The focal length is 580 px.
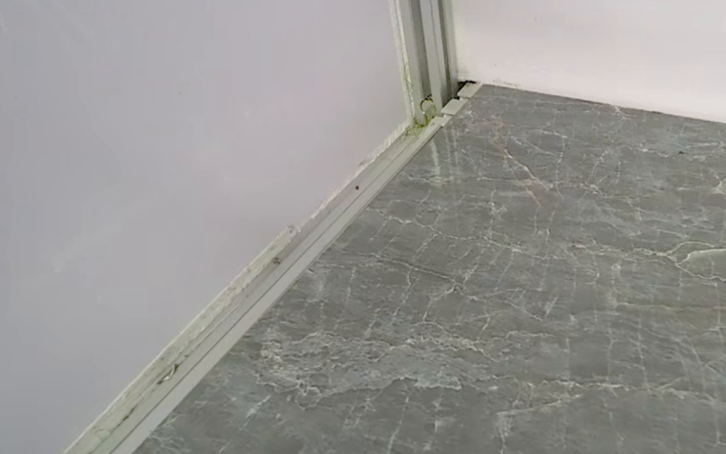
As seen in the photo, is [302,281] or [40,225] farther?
[302,281]

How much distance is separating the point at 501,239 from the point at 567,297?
5.6cm

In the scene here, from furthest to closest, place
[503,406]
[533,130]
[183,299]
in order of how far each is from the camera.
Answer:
1. [533,130]
2. [183,299]
3. [503,406]

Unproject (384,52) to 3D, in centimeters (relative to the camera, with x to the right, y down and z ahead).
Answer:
(2.2, -12.3, 46.2)

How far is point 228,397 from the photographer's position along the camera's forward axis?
270 millimetres

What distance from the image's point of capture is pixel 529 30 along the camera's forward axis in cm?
44.3

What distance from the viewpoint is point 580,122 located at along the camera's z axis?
39.2 centimetres

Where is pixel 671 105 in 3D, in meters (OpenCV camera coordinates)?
(0.224, -0.084, 0.392)

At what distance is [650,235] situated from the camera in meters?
0.291

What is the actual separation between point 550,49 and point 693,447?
0.322m

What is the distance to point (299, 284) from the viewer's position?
1.047 feet

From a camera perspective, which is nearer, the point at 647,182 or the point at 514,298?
the point at 514,298

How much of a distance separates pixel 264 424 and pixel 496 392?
97 mm

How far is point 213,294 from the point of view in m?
0.370

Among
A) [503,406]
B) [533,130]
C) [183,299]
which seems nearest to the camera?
[503,406]

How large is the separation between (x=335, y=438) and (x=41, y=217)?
15.6 centimetres

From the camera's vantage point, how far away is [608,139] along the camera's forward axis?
36.8 cm

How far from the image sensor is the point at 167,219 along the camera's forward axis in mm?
340

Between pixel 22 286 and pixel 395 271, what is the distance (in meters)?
0.159

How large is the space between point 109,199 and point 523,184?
21.5 cm

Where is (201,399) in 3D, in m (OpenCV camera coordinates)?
(-0.065, 0.070, 0.273)

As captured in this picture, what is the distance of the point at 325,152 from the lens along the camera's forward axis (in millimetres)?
427

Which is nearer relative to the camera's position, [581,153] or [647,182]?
[647,182]
